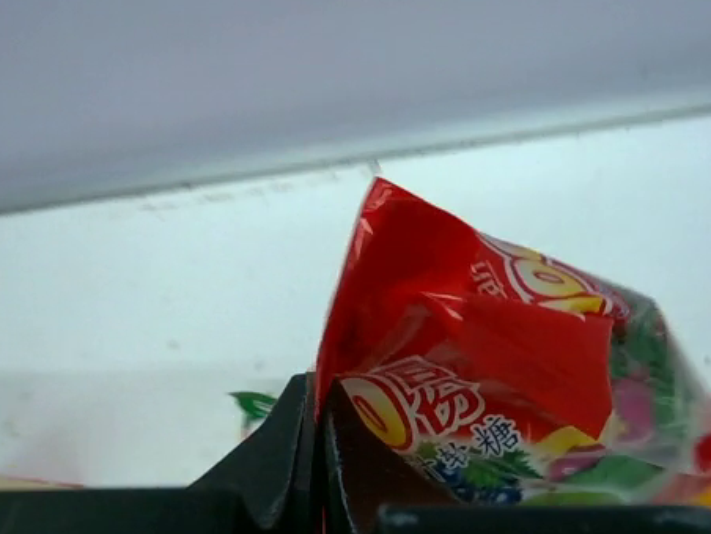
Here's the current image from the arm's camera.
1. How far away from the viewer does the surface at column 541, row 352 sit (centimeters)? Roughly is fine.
About 15 centimeters
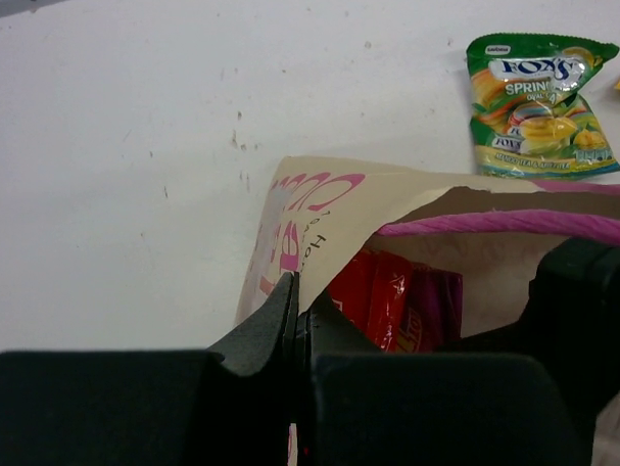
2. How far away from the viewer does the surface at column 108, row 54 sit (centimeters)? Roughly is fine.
About 47 centimeters
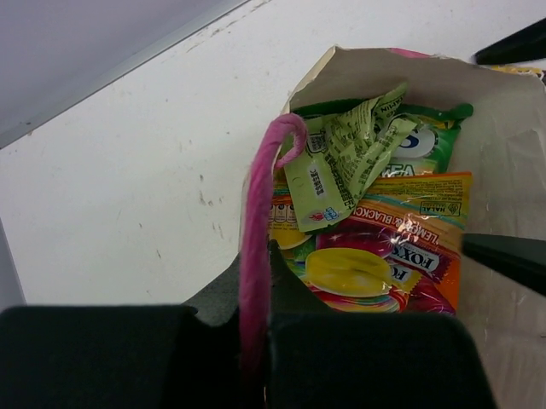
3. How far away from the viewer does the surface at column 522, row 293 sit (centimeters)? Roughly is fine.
About 35 centimeters
